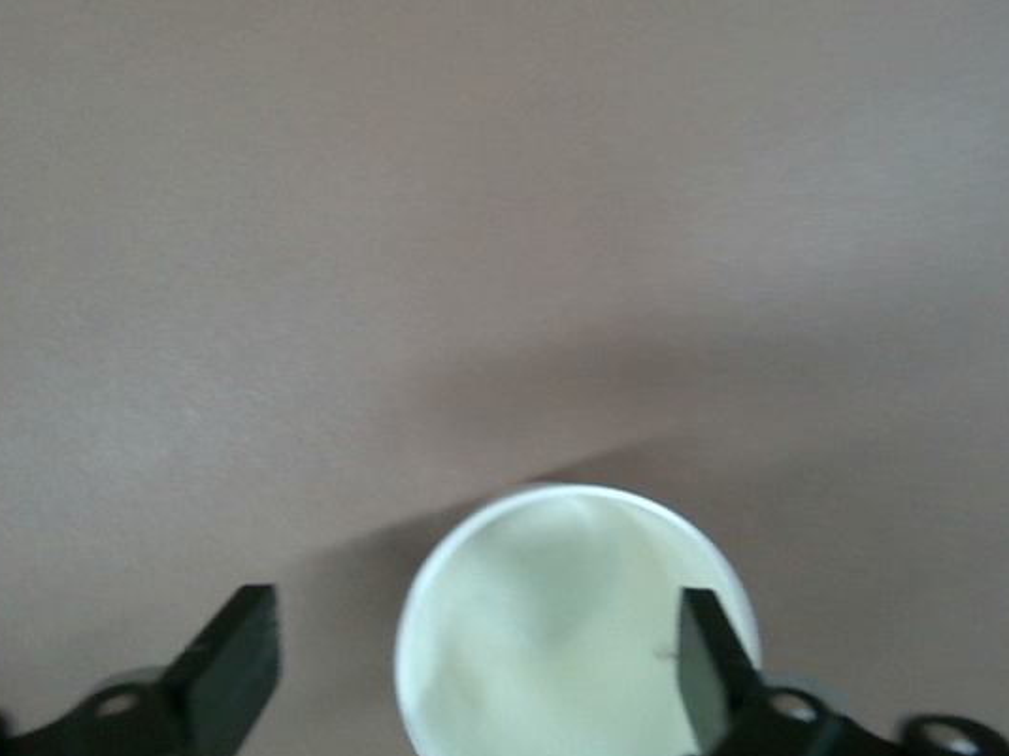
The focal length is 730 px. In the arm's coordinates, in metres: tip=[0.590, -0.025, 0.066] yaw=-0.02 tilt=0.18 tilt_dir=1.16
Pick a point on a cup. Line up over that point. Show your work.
Cup: at (536, 643)
Going straight down, the gripper lands at: (476, 573)
Offset right in the image ≈ 0.018 m
Offset up in the image ≈ -0.023 m
Image right, in the arm's axes = (cos(yaw), sin(yaw)) = (cos(-0.02), sin(-0.02)) = (1.000, -0.020)
Image up, in the arm's axes = (-sin(yaw), cos(yaw)) = (0.020, 1.000)
Move = offset right · image right + offset up · image up = 0.018 · (1.000, -0.020) + (-0.023) · (0.020, 1.000) = (0.018, -0.023) m
Goal = tip + move = (0.590, -0.025) + (0.018, -0.023) = (0.608, -0.048) m
Length of the move = √(0.018² + (-0.023)²) = 0.029 m
Lined up before the move (within 0.02 m)? 0.029 ≥ 0.02, so no
